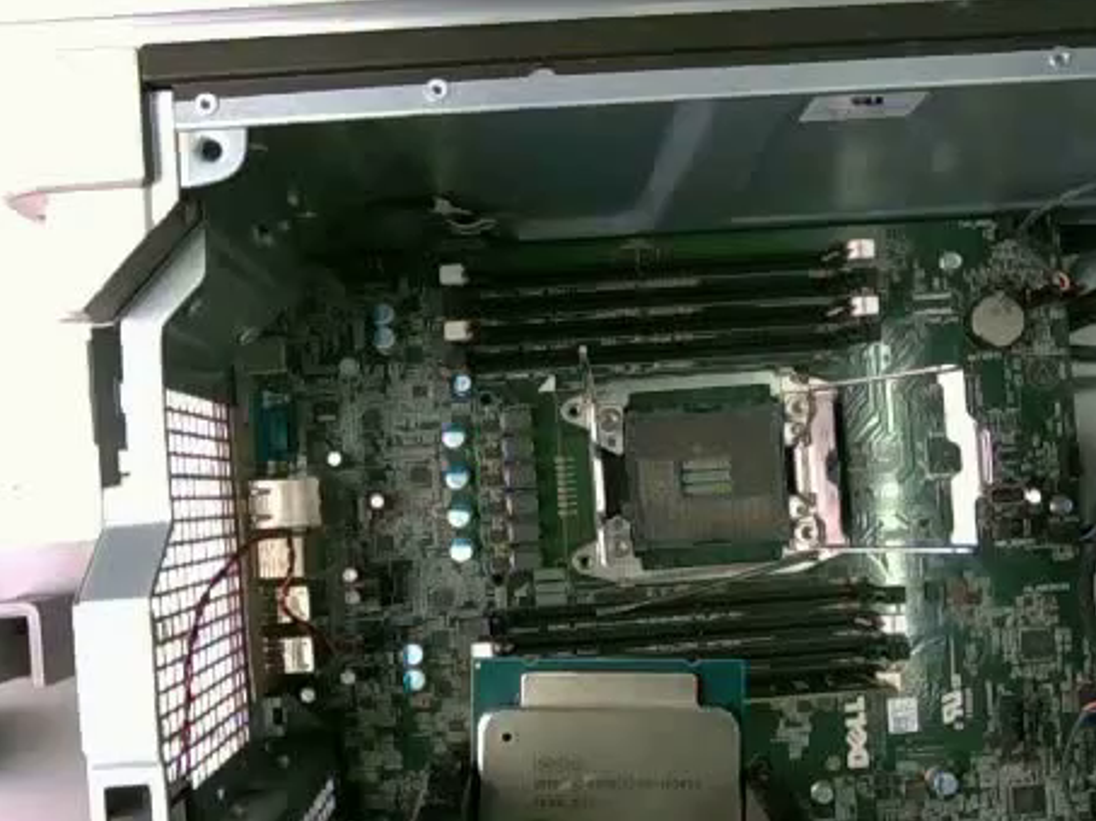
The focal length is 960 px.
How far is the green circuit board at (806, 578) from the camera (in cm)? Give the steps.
True size ≈ 28.5 cm
Edge pixels: (312, 601), (1074, 566)
Size in the image = √((1074 - 312)² + (601 - 566)²) = 763 px
Distance = focal length × true size / size in the image = 960 × 28.5 / 763 = 35.9 cm
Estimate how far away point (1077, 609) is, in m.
0.360
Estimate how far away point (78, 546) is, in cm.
36.6
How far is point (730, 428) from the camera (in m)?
0.354
